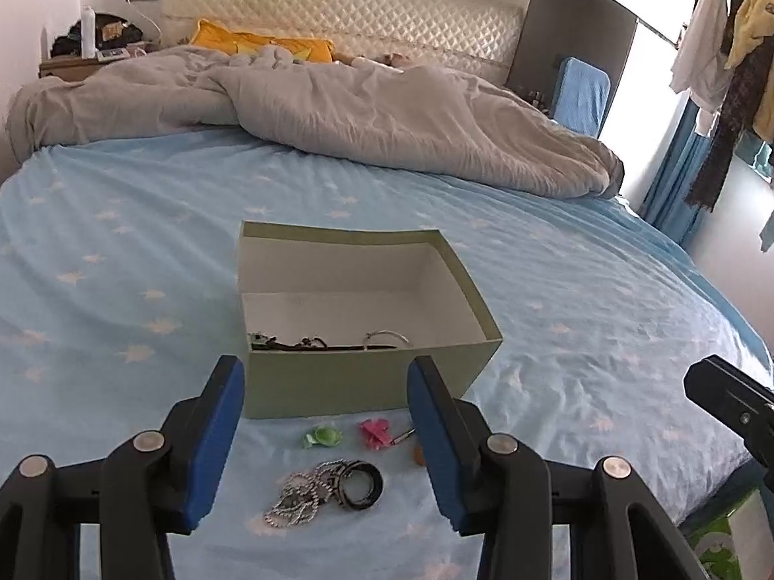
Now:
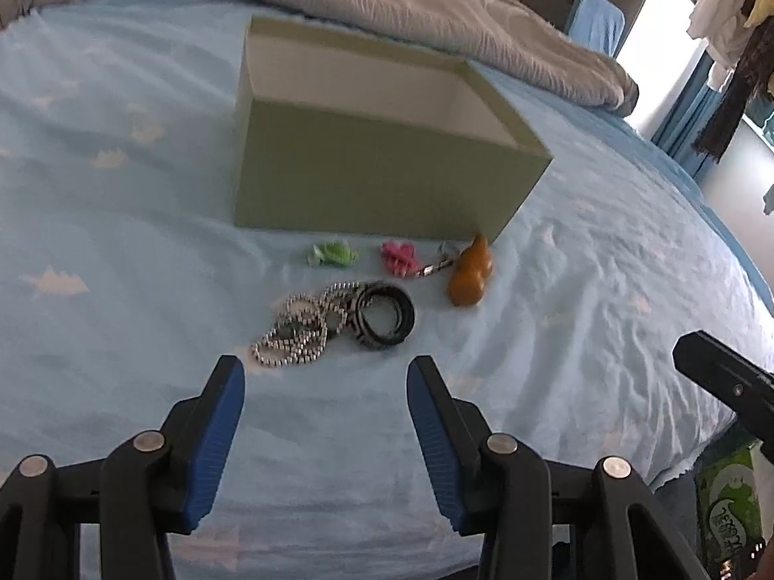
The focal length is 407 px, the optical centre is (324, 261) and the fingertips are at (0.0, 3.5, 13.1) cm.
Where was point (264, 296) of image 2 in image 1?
[271, 475]
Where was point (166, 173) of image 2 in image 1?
[187, 368]
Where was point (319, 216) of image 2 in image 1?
[312, 405]
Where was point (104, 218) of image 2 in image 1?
[144, 413]
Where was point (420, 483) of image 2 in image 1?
out of view
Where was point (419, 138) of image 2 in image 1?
[384, 358]
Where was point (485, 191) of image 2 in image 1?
[451, 368]
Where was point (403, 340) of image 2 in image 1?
[373, 503]
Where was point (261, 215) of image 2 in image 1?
[265, 412]
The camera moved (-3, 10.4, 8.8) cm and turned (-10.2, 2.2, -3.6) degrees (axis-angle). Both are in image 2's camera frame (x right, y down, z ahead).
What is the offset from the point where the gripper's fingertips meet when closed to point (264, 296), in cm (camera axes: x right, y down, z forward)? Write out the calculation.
Match in image 1: (271, 475)
Lens distortion: too large to triangulate
Depth by eye ~ 25.8 cm
Right of the camera = (x - centre x) * depth / focal length = (264 - 324) * 25.8 / 407 = -3.8 cm
Down from the camera = (y - centre y) * depth / focal length = (296 - 261) * 25.8 / 407 = 2.2 cm
From the fingertips = (right, down, depth) - fingertips = (-3.8, 2.2, 25.8) - (0.0, 3.5, 13.1) = (-3.8, -1.3, 12.7) cm
Would the fingertips close on that exact spot? no
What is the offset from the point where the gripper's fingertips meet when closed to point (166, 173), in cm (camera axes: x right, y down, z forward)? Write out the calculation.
Match in image 1: (187, 368)
Lens distortion: too large to triangulate
Depth by eye ~ 31.3 cm
Right of the camera ~ -13.0 cm
Down from the camera ~ -7.2 cm
From the fingertips = (right, down, depth) - fingertips = (-13.0, -7.2, 31.3) - (0.0, 3.5, 13.1) = (-13.0, -10.7, 18.2) cm
Would the fingertips close on that exact spot? no
